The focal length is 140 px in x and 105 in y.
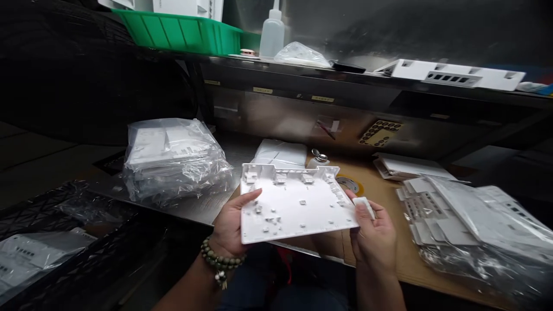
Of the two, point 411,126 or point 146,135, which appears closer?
point 146,135

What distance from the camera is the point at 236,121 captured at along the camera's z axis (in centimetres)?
75.7

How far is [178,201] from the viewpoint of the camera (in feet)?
1.23

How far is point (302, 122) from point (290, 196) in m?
0.52

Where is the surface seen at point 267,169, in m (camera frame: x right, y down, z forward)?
(-0.013, 0.033, 0.269)

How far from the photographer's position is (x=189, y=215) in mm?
370

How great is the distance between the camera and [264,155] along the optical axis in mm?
570

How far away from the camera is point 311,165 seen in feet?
1.64

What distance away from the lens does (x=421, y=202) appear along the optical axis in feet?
1.29

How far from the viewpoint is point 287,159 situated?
1.842 feet

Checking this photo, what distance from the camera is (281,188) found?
27.2cm

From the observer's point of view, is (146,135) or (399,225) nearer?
(146,135)

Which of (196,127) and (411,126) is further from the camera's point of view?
(411,126)

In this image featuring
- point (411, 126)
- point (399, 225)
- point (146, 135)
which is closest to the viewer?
point (146, 135)

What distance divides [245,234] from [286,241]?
20.7 cm

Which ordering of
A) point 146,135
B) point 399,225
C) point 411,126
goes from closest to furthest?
1. point 146,135
2. point 399,225
3. point 411,126

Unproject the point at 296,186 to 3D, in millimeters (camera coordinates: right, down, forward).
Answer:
(46, 83, 286)

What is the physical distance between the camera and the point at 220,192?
41.4 centimetres

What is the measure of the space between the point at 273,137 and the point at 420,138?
2.041 feet

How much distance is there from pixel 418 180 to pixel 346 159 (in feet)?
0.90

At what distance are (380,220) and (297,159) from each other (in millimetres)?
366

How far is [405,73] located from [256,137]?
0.61m

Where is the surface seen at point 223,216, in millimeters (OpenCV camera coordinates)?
(-74, 115, 196)
